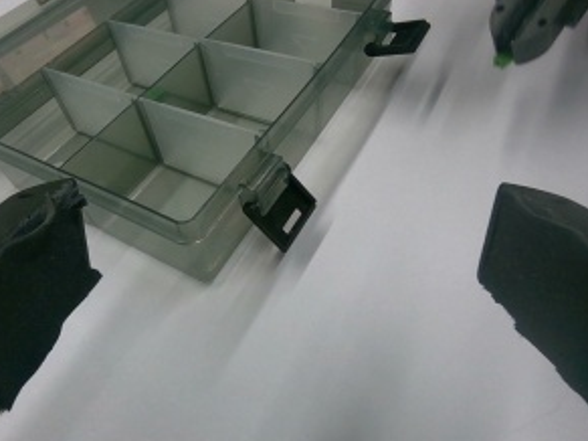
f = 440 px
Depth of the spot at pixel (x=388, y=282) from the viewer (m)? Use a full sentence. From the lens, the spot at pixel (x=388, y=282) is about 0.174 metres away.
Distance from camera: which is greater, the spot at pixel (x=63, y=294) or the box at pixel (x=158, y=118)? Use a full sentence. In terms of distance to the camera, between the spot at pixel (x=63, y=294) and the box at pixel (x=158, y=118) the larger belongs to the box at pixel (x=158, y=118).
Give me the depth of the spot at pixel (x=130, y=85). [m] Tell me briefly. The depth of the spot at pixel (x=130, y=85) is 0.261 metres.
I'd like to know the distance between the spot at pixel (x=63, y=294) and the box at pixel (x=158, y=118). [m] Use a full sentence. A string stretched from the spot at pixel (x=63, y=294) to the box at pixel (x=158, y=118) would measure 0.123 metres.
Given the spot at pixel (x=425, y=158) and the spot at pixel (x=572, y=237), return the one closer to the camera. Use a full sentence. Between the spot at pixel (x=425, y=158) and the spot at pixel (x=572, y=237), the one that comes first in depth is the spot at pixel (x=572, y=237).
Could you work out the distance between the spot at pixel (x=116, y=255) and the spot at pixel (x=388, y=282) (m)? Use a full sentence. As the crow flies, the spot at pixel (x=116, y=255) to the spot at pixel (x=388, y=282) is 0.115 metres.
What's the depth of the spot at pixel (x=376, y=195) in this frame (m)? Use a full sentence. The camera is separated from the spot at pixel (x=376, y=195) by 0.202 metres.
Is distance camera to the spot at pixel (x=116, y=255) smaller than 0.3 metres? yes
